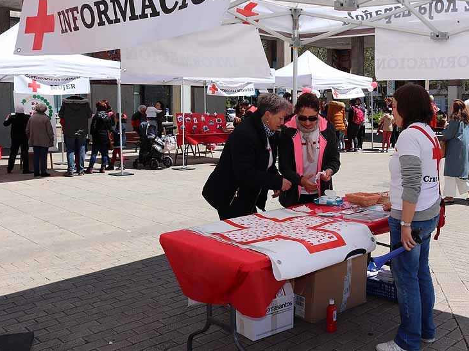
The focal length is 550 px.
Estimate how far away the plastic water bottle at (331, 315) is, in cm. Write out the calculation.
Edges: (331, 298), (331, 332)
Actual size ≈ 25.3 cm
Size in the image = 332 - 298 = 34 px
Depth = focal length · actual size / size in the image = 550 · 25.3 / 34 = 409.3 cm
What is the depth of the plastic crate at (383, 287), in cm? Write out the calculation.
Edges: (384, 268), (384, 299)
Actual size ≈ 27.0 cm
Size in the image = 299 - 268 = 31 px
Depth = focal length · actual size / size in the image = 550 · 27.0 / 31 = 479.0 cm
